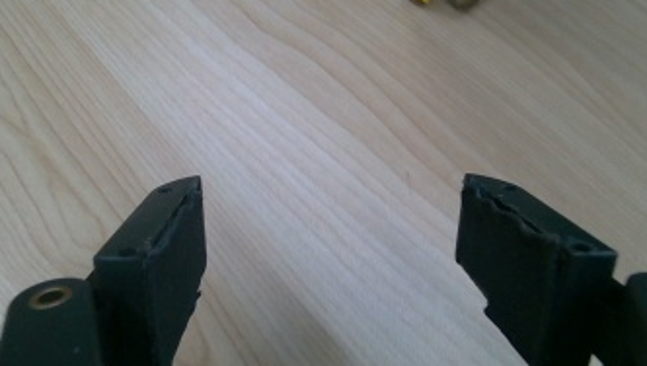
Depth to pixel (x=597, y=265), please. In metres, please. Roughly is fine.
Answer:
0.07
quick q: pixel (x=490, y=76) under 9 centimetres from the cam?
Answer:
no
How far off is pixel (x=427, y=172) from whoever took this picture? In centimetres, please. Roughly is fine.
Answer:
18
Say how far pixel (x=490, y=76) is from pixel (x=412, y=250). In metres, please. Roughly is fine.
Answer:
0.11
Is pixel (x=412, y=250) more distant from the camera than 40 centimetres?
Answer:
no
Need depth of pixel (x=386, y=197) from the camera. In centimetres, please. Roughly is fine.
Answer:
17
